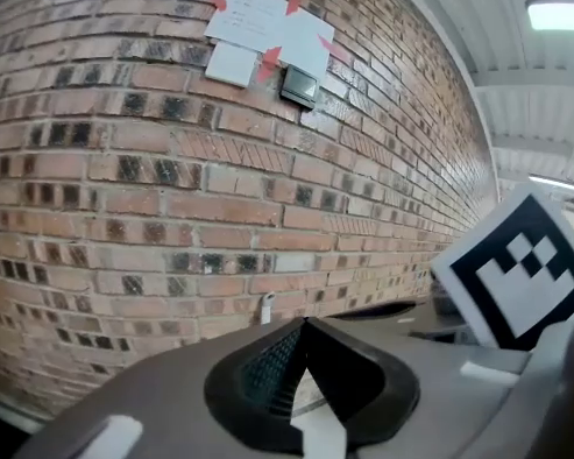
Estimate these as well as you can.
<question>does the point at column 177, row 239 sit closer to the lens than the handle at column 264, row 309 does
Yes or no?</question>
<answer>yes</answer>
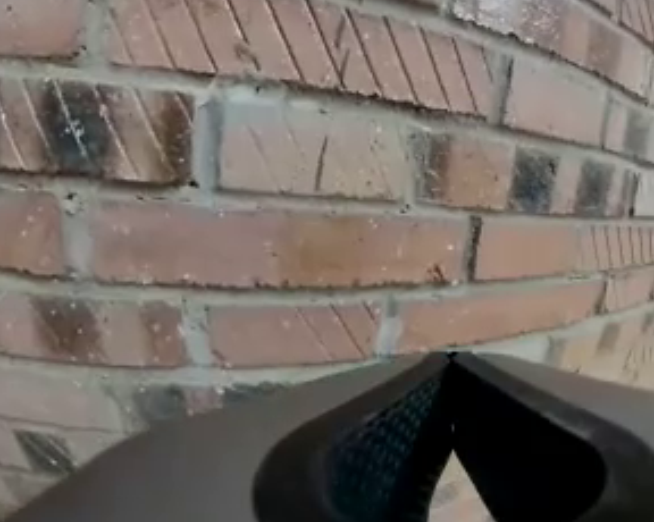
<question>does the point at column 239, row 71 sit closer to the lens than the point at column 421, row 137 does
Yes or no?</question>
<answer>yes</answer>
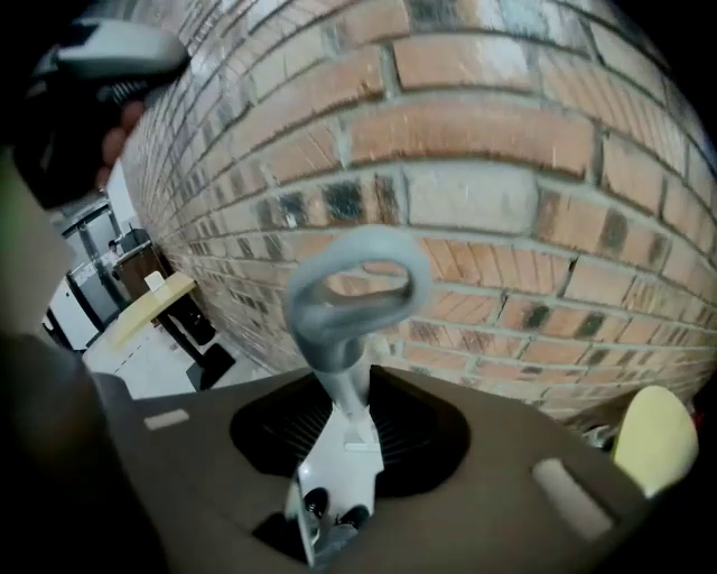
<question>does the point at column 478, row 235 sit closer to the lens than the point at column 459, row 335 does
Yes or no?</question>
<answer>yes</answer>
